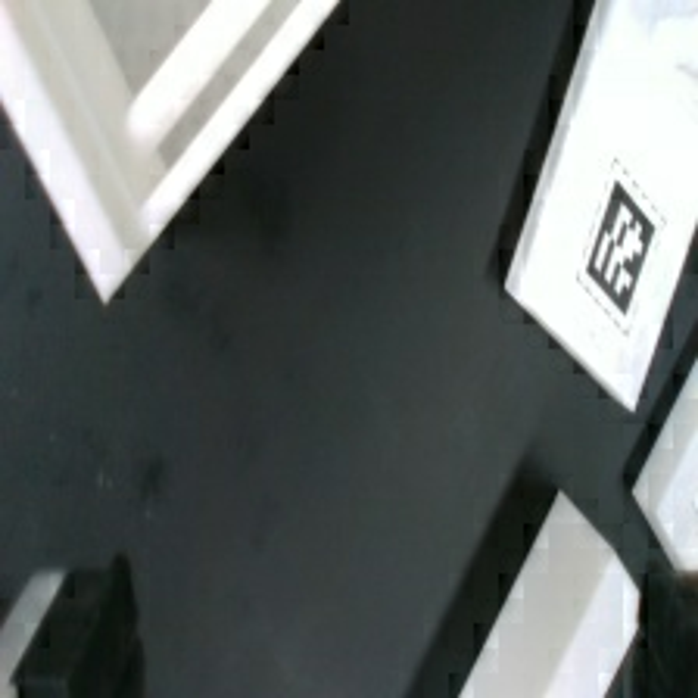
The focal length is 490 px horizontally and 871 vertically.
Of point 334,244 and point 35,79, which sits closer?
point 35,79

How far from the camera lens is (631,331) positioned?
0.587 feet

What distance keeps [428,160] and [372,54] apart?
0.027m

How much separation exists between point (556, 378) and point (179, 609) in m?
0.143

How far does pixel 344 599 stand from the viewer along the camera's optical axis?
0.178 m

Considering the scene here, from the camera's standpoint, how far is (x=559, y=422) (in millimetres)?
190

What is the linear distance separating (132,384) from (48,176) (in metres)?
0.069

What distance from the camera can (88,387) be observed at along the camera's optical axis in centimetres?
15.0

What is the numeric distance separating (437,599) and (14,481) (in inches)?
5.63

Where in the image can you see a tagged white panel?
[609,235]

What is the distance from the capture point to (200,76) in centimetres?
10.0

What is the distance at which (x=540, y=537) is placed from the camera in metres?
0.191

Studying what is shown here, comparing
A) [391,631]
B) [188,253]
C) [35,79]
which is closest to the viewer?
[35,79]

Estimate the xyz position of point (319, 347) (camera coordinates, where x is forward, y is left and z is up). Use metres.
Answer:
(0.165, 0.012, -0.001)

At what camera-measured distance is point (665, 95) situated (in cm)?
17.0

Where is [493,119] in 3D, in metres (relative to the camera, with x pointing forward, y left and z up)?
(0.169, -0.048, 0.043)

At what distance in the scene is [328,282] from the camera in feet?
0.534

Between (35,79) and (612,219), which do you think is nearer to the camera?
(35,79)
